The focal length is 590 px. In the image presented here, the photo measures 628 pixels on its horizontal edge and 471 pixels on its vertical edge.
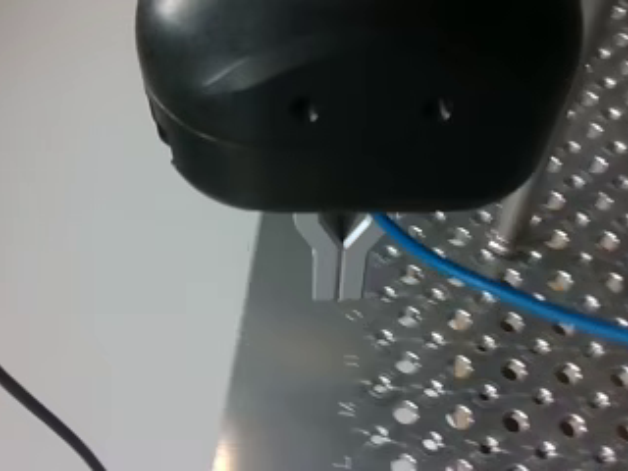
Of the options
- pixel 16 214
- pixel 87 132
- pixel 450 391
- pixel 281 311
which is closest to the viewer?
pixel 450 391

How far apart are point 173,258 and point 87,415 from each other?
0.079 m

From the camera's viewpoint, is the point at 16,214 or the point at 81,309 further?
the point at 16,214

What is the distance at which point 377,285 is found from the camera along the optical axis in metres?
0.261

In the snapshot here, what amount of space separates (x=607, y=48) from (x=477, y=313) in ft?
0.541

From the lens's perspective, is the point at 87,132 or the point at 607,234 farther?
the point at 87,132

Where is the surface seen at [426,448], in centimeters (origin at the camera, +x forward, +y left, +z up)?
(22.5, -4.3, -8.0)

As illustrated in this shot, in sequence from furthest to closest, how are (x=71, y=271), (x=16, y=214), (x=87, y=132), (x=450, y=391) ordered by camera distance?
1. (x=87, y=132)
2. (x=16, y=214)
3. (x=71, y=271)
4. (x=450, y=391)

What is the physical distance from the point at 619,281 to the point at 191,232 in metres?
0.190

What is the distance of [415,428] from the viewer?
0.751 feet

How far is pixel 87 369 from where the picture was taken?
0.841ft

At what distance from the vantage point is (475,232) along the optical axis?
26.9 centimetres

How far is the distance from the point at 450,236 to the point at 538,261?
38 mm

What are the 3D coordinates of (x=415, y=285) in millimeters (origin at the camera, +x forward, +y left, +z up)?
(259, -44, -22)

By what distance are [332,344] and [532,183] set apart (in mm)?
101

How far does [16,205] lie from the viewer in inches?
12.08

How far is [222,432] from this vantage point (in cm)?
23.6

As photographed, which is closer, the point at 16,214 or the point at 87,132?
the point at 16,214

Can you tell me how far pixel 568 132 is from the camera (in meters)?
0.290

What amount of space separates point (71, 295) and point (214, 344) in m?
0.076

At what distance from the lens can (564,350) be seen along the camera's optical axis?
0.238m

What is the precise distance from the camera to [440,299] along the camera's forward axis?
0.255m

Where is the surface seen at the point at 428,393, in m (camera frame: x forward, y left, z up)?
(0.235, -0.045, -0.062)
